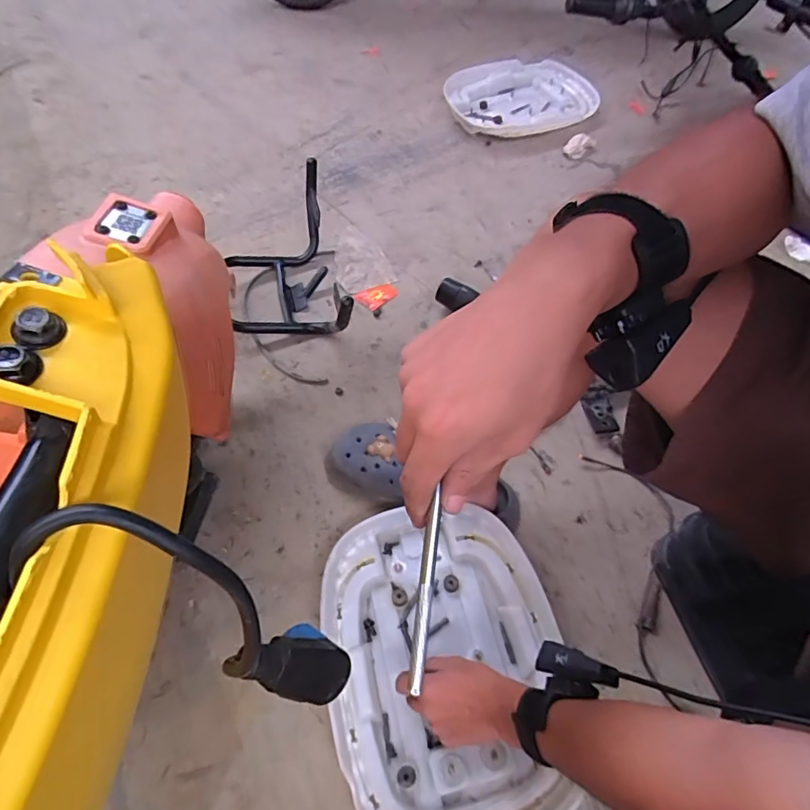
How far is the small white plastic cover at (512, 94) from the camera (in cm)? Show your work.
Opposite edges: (450, 110), (596, 89)
True size ~ 36.8 cm
Size in pixels = sqrt((596 - 450)**2 + (110 - 89)**2) = 148 px
Focal length ~ 510 px
Depth = focal length * true size / size in pixels = 510 * 36.8 / 148 = 126.8 cm
